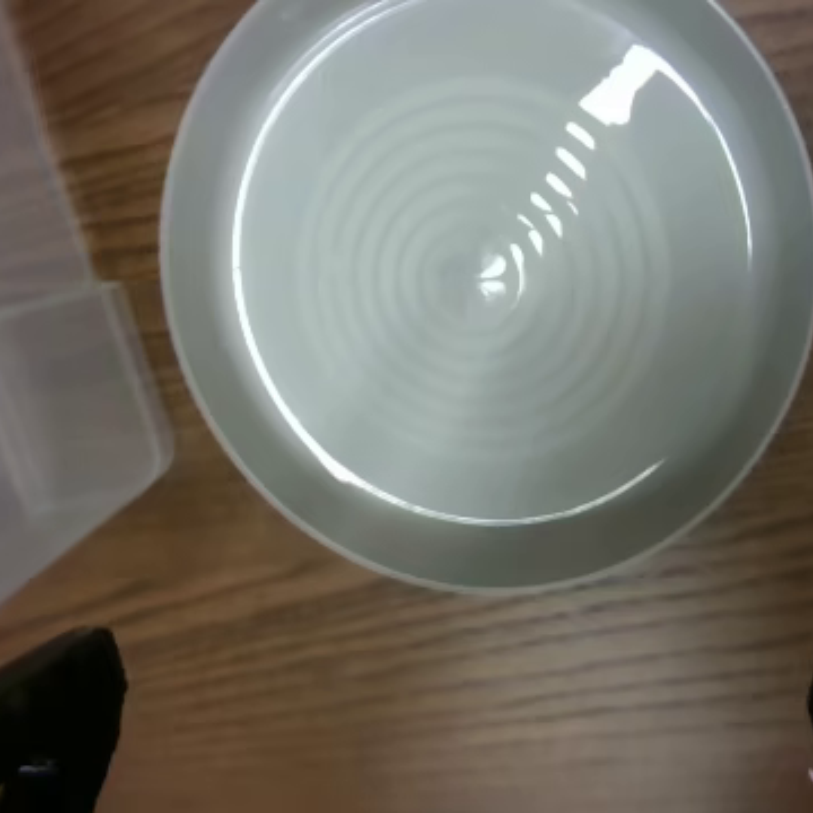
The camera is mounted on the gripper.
Before approaching the plate at x=491, y=211, how far must I move horizontally and vertically to be lined up? Answer in a sentence.
For the TCP to aim directly at the plate at x=491, y=211, the required in-plane correction is 0.009 meters to the right and 0.034 meters up.

How much does the wrist need to advance for the fingertips to be even with the plate at x=491, y=211? Answer in a sentence.
Measured along the approach axis, the fingertips are short of the plate at x=491, y=211 by 0.143 meters.

